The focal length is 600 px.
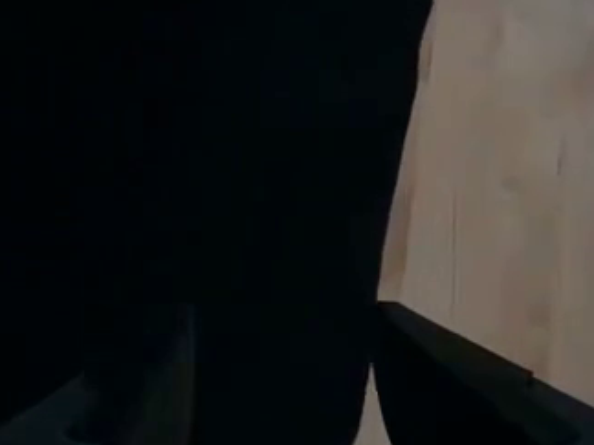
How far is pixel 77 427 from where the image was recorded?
0.059 m

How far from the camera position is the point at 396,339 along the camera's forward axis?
0.094 m

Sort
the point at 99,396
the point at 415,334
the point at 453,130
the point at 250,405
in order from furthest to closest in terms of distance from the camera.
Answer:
the point at 453,130 > the point at 250,405 > the point at 415,334 > the point at 99,396

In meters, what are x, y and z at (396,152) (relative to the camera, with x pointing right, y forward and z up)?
(0.047, 0.293, 0.033)

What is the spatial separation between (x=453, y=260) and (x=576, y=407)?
228 millimetres

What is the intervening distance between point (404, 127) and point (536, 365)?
0.134 meters

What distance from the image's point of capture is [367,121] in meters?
0.289

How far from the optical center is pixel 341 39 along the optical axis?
0.294 metres

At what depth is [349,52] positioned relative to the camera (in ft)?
0.965

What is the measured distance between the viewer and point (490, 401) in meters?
0.071

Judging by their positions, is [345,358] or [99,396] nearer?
[99,396]

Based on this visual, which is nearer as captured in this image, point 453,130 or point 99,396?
point 99,396

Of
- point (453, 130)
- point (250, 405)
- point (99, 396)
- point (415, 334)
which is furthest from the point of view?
point (453, 130)

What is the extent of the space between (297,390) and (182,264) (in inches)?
2.69

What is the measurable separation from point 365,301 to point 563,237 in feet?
0.447

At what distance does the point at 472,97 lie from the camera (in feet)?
1.079

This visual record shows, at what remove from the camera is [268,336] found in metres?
0.238

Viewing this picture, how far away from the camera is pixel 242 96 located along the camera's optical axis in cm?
25.8

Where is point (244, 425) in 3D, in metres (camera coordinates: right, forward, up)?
(-0.020, 0.222, -0.077)

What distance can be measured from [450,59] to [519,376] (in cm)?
27.6

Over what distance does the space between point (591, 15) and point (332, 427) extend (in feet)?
1.037

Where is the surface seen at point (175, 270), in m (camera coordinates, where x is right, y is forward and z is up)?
(-0.047, 0.225, -0.018)

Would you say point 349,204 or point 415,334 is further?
point 349,204
